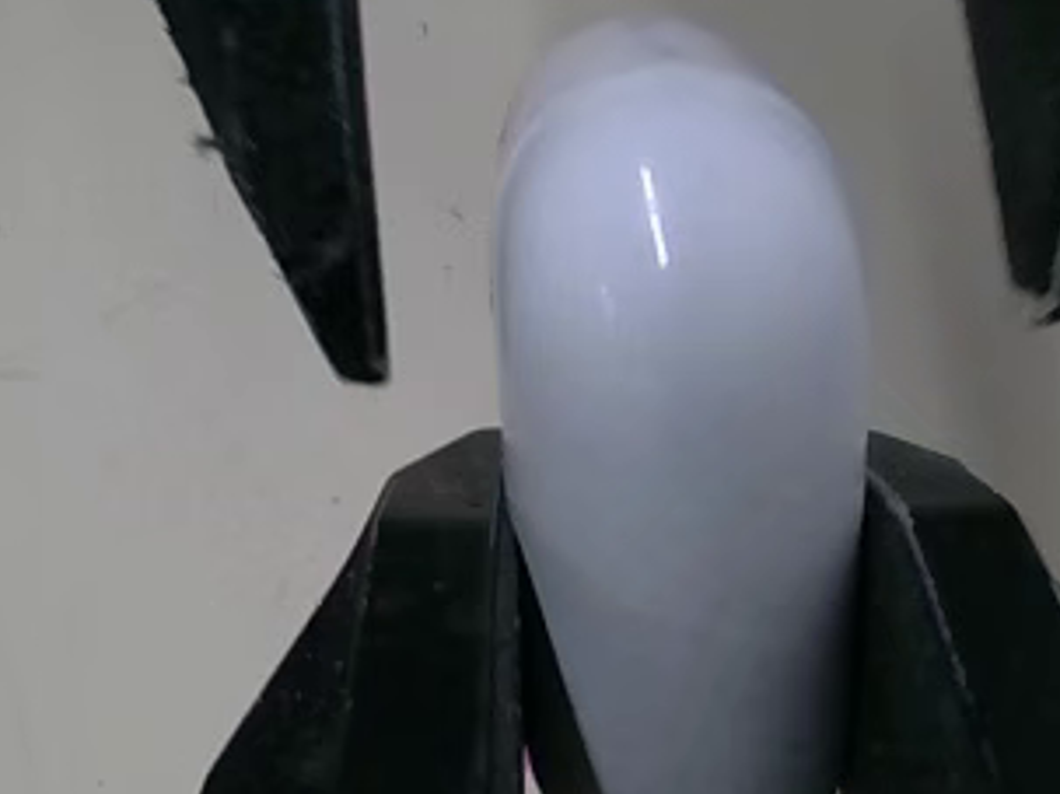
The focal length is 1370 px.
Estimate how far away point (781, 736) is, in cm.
7.4
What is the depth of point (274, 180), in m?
0.078
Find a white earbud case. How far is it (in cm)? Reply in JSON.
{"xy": [680, 365], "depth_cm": 6.8}
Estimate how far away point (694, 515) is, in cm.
7.0
